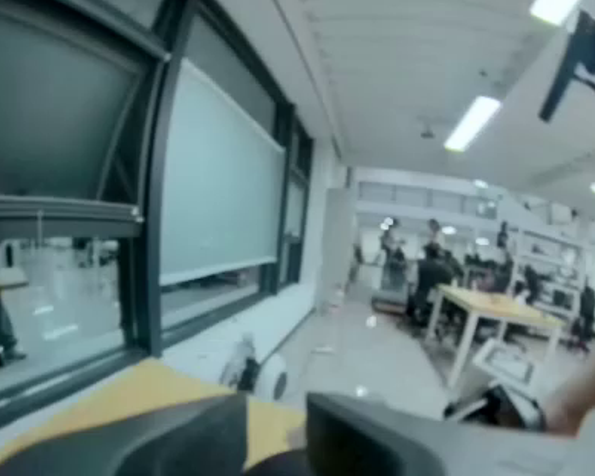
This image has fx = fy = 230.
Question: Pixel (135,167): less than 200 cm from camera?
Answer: Yes.

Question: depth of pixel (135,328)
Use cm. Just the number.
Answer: 91.0

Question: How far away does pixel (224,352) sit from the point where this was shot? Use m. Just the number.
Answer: 1.137

